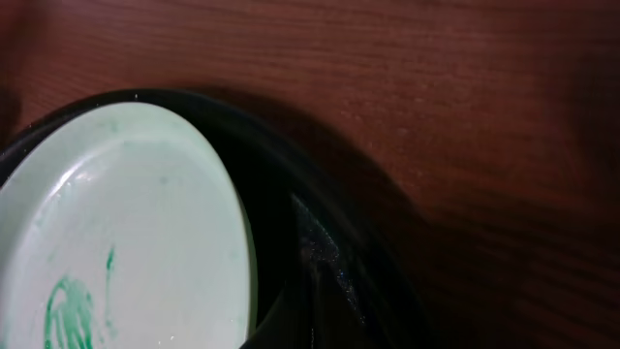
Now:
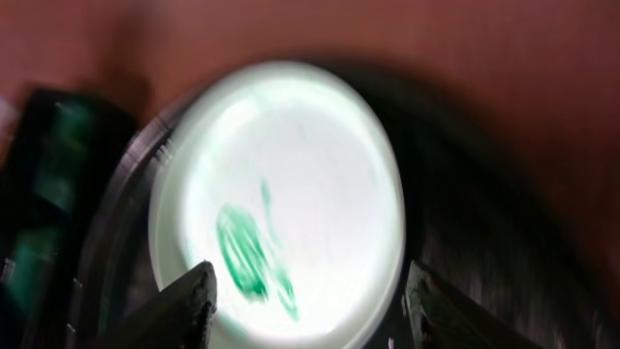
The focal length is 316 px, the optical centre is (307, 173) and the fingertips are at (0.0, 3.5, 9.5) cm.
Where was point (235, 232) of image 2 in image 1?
[66, 313]
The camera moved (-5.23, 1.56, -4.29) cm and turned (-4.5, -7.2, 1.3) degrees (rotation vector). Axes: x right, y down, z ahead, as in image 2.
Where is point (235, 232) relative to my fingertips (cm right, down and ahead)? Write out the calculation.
Same point in image 1: (66, 313)
Lens distortion: small
Corrected for the turn = (66, 313) rotated by (4.5, 7.2, -1.3) degrees = (132, 279)
Shift in x = 132 - 235 = -103 px
Pixels from centre = 132 - 307 = -175 px
Depth = (focal length * move right - pixels from centre * move ahead) / shift = (316 * (-5.23) - (-175) * (-4.29)) / (-103) = (-1652.68 - 750.75) / (-103) = -2403.43 / (-103) = 23.3 cm
Right of the camera = (x - centre x) * depth / focal length = (235 - 307) * 23.3 / 316 = -5.3 cm
Down from the camera = (y - centre y) * depth / focal length = (232 - 173) * 23.3 / 316 = 4.4 cm
From the fingertips = (right, down, depth) - fingertips = (-5.3, 4.4, 23.3) - (0.0, 3.5, 9.5) = (-5.3, 0.9, 13.8) cm
Between the fingers? no
